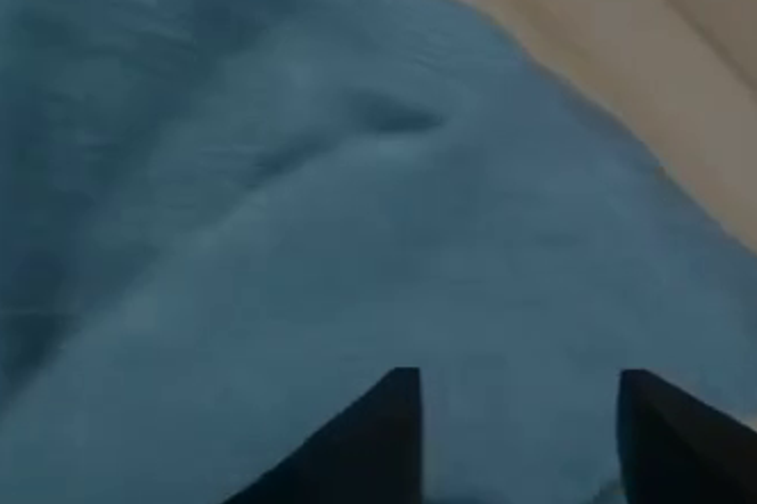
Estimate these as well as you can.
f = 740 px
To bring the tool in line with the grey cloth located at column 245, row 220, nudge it left.
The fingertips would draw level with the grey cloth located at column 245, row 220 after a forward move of 2.7 in.
